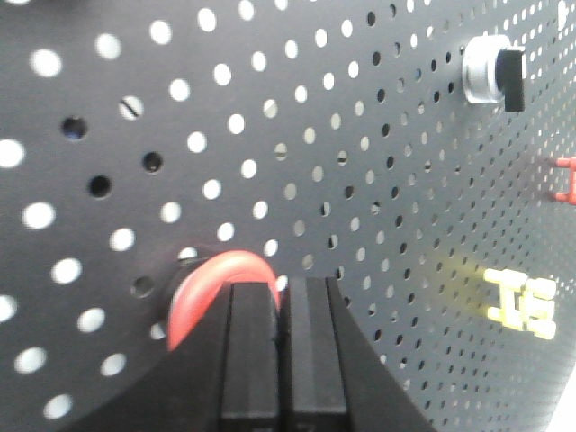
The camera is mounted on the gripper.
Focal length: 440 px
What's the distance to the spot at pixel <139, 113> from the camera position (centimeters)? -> About 12.7 cm.
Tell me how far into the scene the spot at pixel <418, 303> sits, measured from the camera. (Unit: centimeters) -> About 24.8 cm.
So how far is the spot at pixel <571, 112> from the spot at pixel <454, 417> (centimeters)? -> About 28.0 cm.
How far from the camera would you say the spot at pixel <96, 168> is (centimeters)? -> About 12.2 cm.
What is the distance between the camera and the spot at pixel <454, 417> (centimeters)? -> About 30.3 cm.
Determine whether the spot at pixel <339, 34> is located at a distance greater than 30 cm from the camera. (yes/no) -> No.
